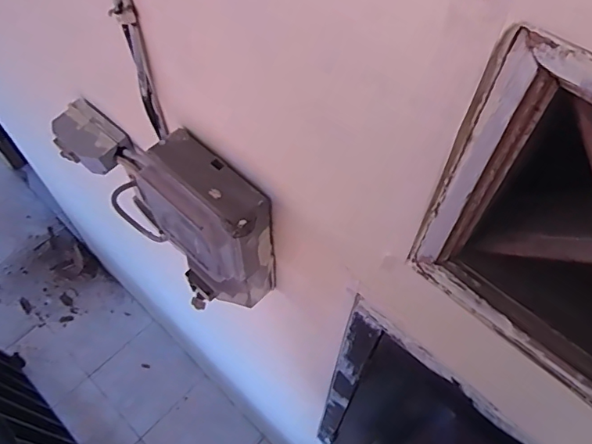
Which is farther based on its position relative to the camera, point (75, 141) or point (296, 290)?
point (296, 290)

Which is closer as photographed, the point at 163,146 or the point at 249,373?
the point at 163,146

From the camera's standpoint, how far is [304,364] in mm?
2532

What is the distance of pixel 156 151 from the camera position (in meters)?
0.499

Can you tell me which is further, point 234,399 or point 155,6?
point 234,399

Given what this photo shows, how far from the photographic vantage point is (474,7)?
0.642 ft

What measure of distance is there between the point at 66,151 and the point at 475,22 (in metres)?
0.636

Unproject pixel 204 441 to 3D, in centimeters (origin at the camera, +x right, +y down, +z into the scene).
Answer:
(-46.6, 111.7, 251.3)

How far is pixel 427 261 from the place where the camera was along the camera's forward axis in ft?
1.144

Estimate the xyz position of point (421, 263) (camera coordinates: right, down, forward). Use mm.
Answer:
(91, 30, 354)

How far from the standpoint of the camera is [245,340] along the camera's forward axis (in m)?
2.705

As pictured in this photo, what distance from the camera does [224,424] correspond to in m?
2.536

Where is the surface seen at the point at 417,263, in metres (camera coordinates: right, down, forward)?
(0.088, 0.030, 0.357)

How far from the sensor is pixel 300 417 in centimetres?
240.6

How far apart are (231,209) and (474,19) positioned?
0.307 meters

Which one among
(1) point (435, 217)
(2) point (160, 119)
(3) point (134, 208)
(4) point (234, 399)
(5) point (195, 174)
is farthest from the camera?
(4) point (234, 399)

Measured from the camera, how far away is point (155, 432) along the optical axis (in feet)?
8.383

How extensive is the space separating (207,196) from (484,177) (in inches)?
11.09

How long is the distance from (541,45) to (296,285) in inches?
96.97

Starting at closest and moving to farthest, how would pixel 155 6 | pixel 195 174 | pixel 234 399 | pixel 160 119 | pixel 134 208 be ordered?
pixel 155 6 < pixel 195 174 < pixel 160 119 < pixel 134 208 < pixel 234 399

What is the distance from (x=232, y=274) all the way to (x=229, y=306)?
2.288 meters

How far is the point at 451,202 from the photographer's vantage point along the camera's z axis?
0.290m

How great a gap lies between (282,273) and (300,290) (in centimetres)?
13.7
